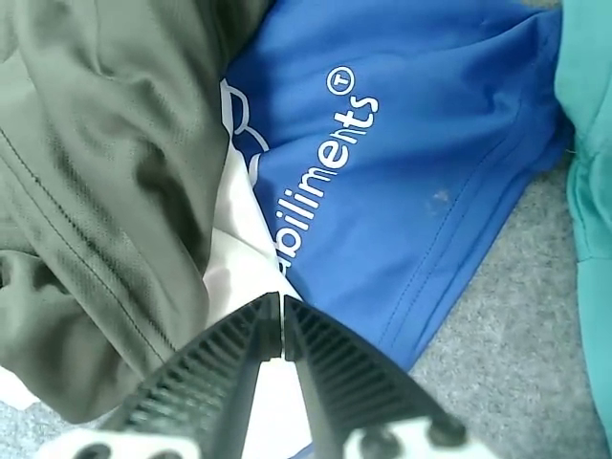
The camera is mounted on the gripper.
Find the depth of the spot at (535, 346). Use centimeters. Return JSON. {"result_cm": 20.6}
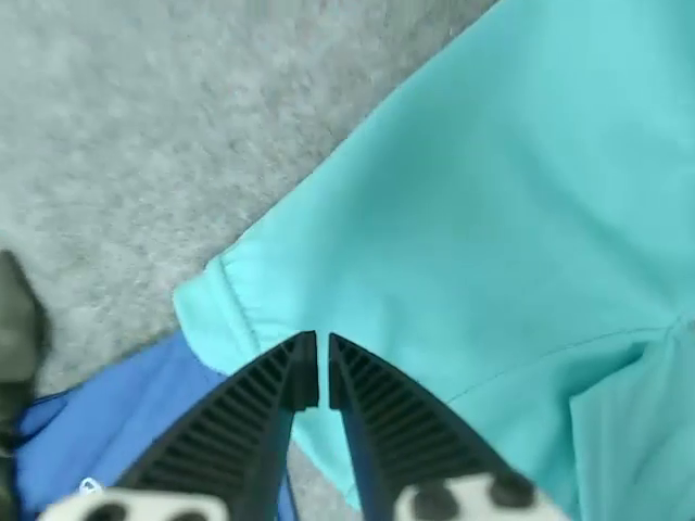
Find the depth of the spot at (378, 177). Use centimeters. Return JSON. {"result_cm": 21.7}
